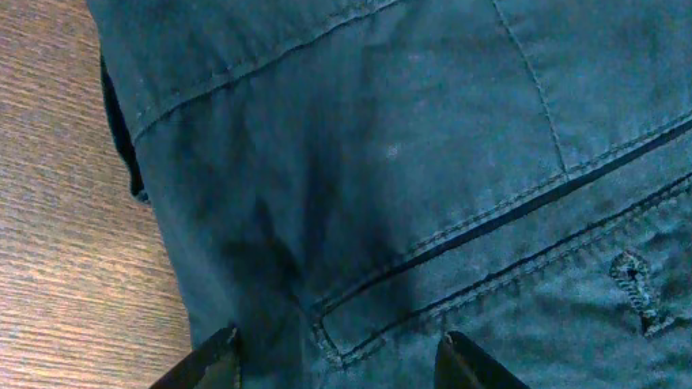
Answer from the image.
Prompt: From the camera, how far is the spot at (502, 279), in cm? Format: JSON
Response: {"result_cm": 10.6}

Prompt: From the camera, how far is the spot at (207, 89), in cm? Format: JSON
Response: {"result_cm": 9.6}

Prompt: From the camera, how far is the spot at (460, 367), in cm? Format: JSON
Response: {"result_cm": 7.9}

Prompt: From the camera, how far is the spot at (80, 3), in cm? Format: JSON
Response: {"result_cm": 10.8}

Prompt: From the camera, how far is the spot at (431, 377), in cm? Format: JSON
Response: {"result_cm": 10.4}

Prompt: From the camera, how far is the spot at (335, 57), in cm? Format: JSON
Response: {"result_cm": 10.1}

